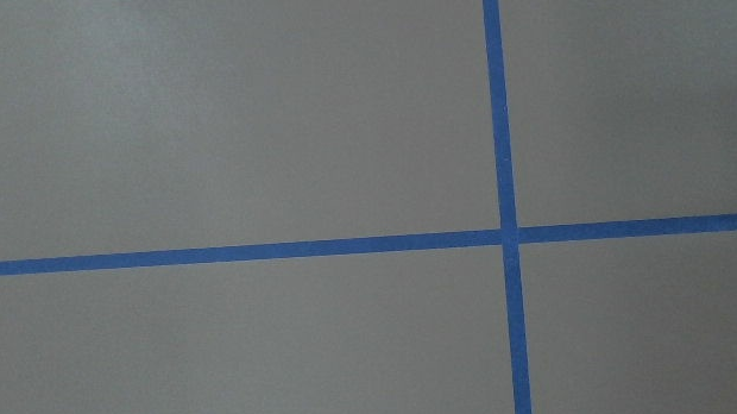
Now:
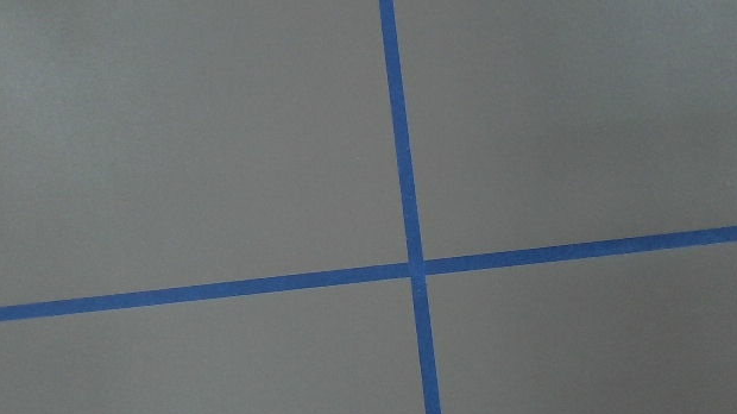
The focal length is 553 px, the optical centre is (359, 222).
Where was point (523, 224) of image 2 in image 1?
[628, 192]
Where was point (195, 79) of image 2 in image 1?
[282, 30]
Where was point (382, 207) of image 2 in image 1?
[474, 169]
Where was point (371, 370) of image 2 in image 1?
[456, 339]
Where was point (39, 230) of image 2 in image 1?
[123, 181]
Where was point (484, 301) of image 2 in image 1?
[581, 273]
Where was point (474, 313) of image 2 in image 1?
[570, 285]
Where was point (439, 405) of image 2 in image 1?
[527, 379]
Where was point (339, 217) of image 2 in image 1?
[428, 178]
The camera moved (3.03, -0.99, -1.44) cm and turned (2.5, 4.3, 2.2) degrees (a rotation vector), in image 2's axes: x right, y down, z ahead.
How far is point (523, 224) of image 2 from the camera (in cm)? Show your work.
In image 1: (628, 192)
Lens distortion: small
Without the rotation = (628, 192) rotated by (-2.5, -4.3, -2.2) degrees = (577, 208)
Parallax in x = 577 - 523 = 54 px
Pixels from centre = 577 - 359 = 218 px
Depth = (focal length * move right - pixels from centre * move ahead) / parallax = (553 * 3.03 - 218 * (-1.44)) / 54 = (1675.59 - (-313.92)) / 54 = 1989.51 / 54 = 36.8 cm
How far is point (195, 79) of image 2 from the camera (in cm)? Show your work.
In image 1: (282, 30)
Lens distortion: small
Without the rotation = (282, 30) rotated by (-2.5, -4.3, -2.2) degrees = (234, 58)
Parallax in x = 234 - 195 = 39 px
Pixels from centre = 234 - 359 = -125 px
Depth = (focal length * move right - pixels from centre * move ahead) / parallax = (553 * 3.03 - (-125) * (-1.44)) / 39 = (1675.59 - 180) / 39 = 1495.59 / 39 = 38.3 cm
